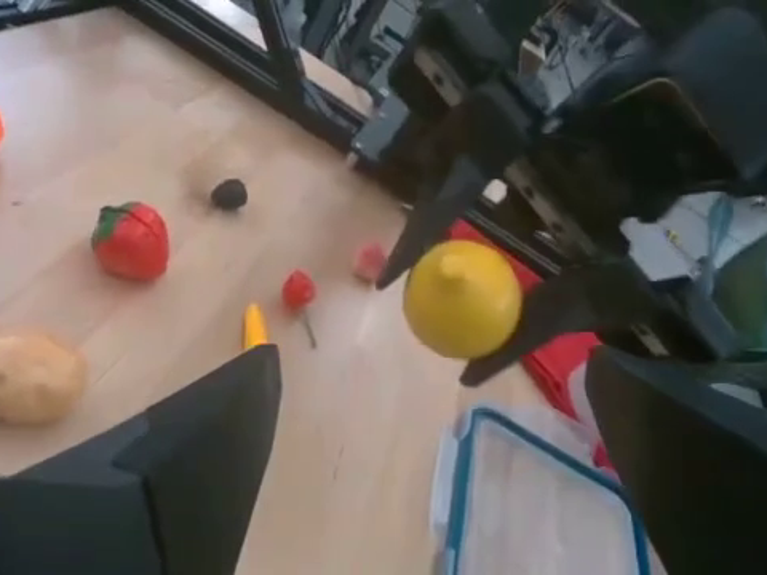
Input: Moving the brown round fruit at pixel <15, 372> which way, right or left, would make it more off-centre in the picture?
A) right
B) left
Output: B
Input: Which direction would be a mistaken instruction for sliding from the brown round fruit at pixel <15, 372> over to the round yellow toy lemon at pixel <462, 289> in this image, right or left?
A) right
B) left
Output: B
